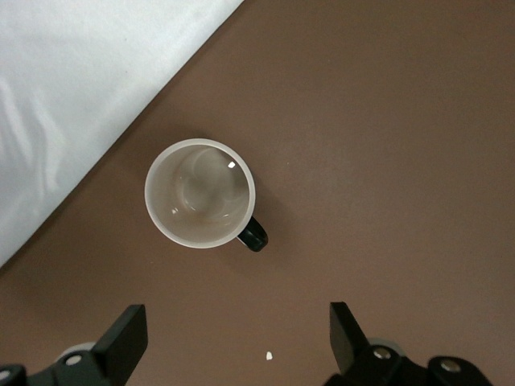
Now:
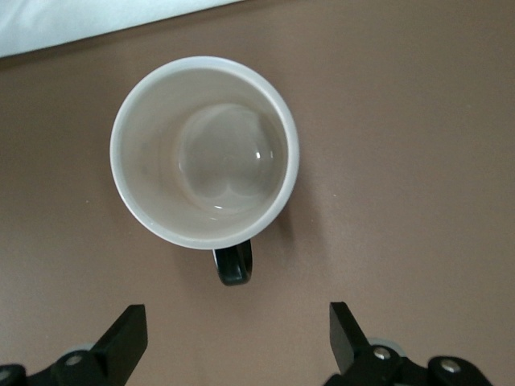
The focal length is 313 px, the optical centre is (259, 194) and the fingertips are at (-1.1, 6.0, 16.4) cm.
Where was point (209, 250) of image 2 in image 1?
[234, 238]
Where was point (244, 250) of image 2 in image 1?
[253, 226]
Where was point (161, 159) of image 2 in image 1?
[177, 210]
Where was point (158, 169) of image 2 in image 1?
[180, 216]
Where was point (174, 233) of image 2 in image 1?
[211, 242]
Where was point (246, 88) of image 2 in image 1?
[194, 146]
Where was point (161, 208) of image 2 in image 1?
[197, 234]
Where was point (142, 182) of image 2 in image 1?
[178, 228]
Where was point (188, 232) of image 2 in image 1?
[218, 237]
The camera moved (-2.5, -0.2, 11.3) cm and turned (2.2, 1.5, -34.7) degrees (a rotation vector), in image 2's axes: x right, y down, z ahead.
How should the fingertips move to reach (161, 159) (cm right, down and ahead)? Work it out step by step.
Same point in image 1: (177, 210)
Lens distortion: small
With the camera's turn undone = (177, 210) rotated by (-2.2, -1.5, 34.7) degrees = (171, 169)
Disparity in x = 171 - 161 = 10 px
Pixels from centre = 171 - 259 = -88 px
Depth = (focal length * move right - pixels from centre * move ahead) / disparity = (313 * (-2.5) - (-88) * 11.3) / 10 = (-782.5 - (-994.4)) / 10 = 211.9 / 10 = 21.2 cm
Right of the camera = (x - centre x) * depth / focal length = (161 - 259) * 21.2 / 313 = -6.6 cm
Down from the camera = (y - centre y) * depth / focal length = (159 - 194) * 21.2 / 313 = -2.4 cm
Offset = (right, down, depth) - fingertips = (-6.6, -2.4, 21.2) - (-1.1, 6.0, 16.4) = (-5.5, -8.4, 4.8) cm
Would the fingertips close on that exact spot? no
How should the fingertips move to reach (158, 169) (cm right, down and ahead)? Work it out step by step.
Same point in image 1: (180, 216)
Lens distortion: small, but the point shifts too little to triangulate reliably
Depth by eye ≈ 21.5 cm
Right of the camera = (x - centre x) * depth / focal length = (158 - 259) * 21.5 / 313 = -6.9 cm
Down from the camera = (y - centre y) * depth / focal length = (169 - 194) * 21.5 / 313 = -1.7 cm
Offset = (right, down, depth) - fingertips = (-6.9, -1.7, 21.5) - (-1.1, 6.0, 16.4) = (-5.8, -7.7, 5.1) cm
Would the fingertips close on that exact spot? no
